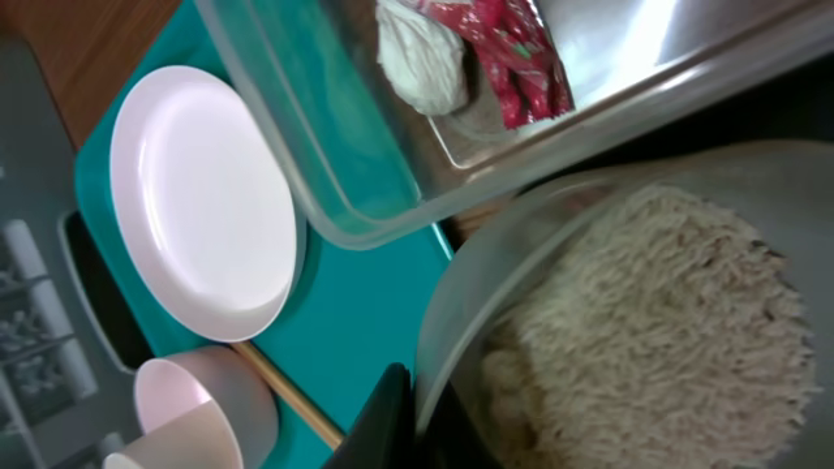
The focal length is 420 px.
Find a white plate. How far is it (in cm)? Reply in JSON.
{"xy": [213, 227], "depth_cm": 29.8}
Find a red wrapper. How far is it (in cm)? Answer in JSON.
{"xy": [499, 25], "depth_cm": 16.1}
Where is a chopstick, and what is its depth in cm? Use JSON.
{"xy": [308, 412], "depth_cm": 29.8}
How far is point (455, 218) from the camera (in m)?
0.222
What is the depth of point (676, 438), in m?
0.116
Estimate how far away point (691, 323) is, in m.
0.111
